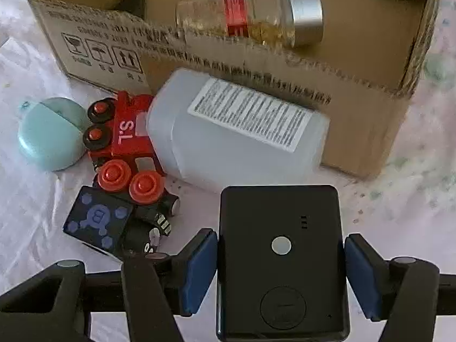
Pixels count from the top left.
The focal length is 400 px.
Trimming the picture strip by strip from its bottom, does the red toy train survive longer than the capsule bottle at (252, 14)? -> No.
Sweeping your eyes left to right across the picture, which one do you see second, the white bottle at (236, 132) or the red toy train? -> The white bottle.
Which side should I shove the dark toy car from, right or left, so it slides out of the frame across the more distant side edge? -> Left.
When handing tools across in bottom-to-top image order, which of the dark toy car or the red toy train passes over first? -> The dark toy car.
If this camera image were flipped horizontally once, which side of the white bottle at (236, 132) would the red toy train be on: left or right? -> Right.
